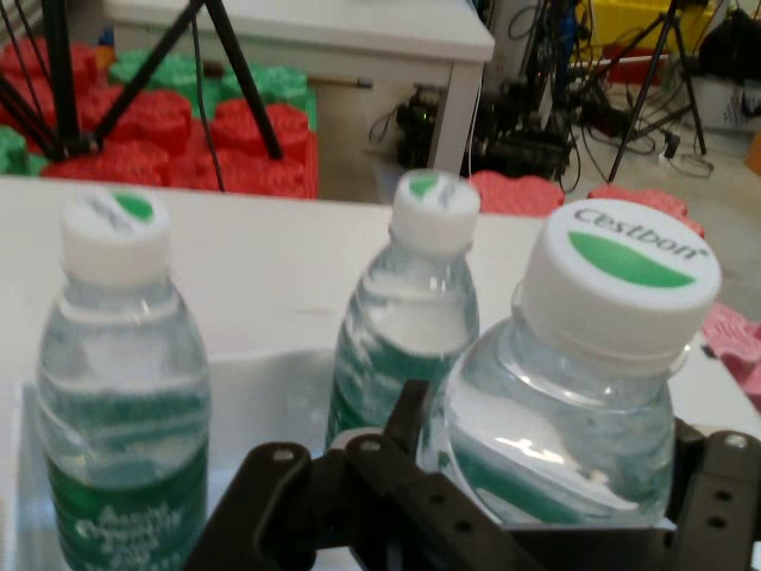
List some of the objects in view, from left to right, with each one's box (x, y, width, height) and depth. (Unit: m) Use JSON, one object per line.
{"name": "black tripod", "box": [0, 0, 282, 161], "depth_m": 0.739}
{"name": "red plastic block", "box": [0, 38, 99, 57], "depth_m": 0.995}
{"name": "white table", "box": [0, 177, 761, 335], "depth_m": 0.540}
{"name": "green plastic block", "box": [0, 126, 29, 49], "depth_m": 0.763}
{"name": "clear plastic tray", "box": [4, 351, 354, 220], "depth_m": 0.365}
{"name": "green plastic block", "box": [27, 153, 22, 23], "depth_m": 0.765}
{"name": "red plastic block", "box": [42, 140, 127, 46], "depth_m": 0.764}
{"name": "red plastic block", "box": [81, 86, 112, 70], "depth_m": 0.859}
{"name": "white table", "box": [106, 0, 387, 172], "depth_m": 1.091}
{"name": "red plastic block", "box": [170, 149, 138, 50], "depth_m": 0.776}
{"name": "red plastic block", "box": [210, 99, 99, 64], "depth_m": 0.860}
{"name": "green plastic block", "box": [222, 65, 87, 46], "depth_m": 0.995}
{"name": "red plastic block", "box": [470, 171, 95, 46], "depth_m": 0.810}
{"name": "red plastic block", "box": [587, 183, 118, 54], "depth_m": 0.851}
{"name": "red plastic block", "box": [703, 303, 58, 79], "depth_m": 0.923}

